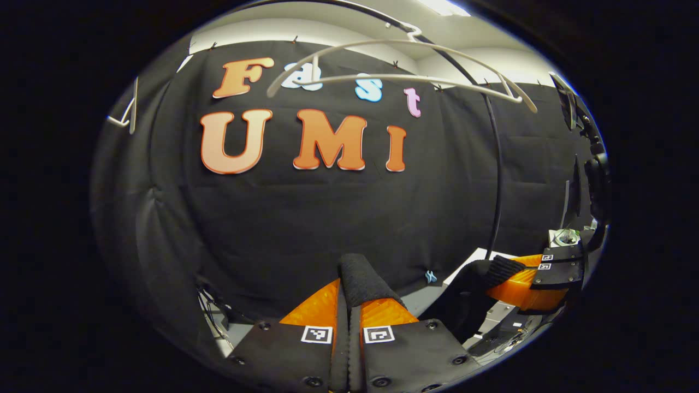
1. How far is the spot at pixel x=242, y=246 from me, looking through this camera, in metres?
0.636 metres
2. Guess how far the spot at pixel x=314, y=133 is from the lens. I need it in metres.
0.668 metres
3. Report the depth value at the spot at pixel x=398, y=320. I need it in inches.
2.7 inches
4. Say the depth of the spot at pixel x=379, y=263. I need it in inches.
37.5 inches
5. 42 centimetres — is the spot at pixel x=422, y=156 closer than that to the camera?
No
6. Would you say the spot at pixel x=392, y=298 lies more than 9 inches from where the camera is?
No
